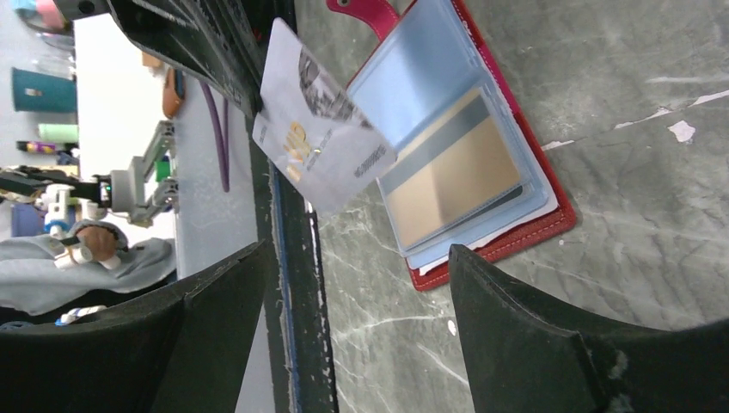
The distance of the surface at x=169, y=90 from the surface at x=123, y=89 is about 1953 mm.
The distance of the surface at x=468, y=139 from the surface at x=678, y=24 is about 90 mm.
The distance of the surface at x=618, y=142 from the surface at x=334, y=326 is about 243 mm.
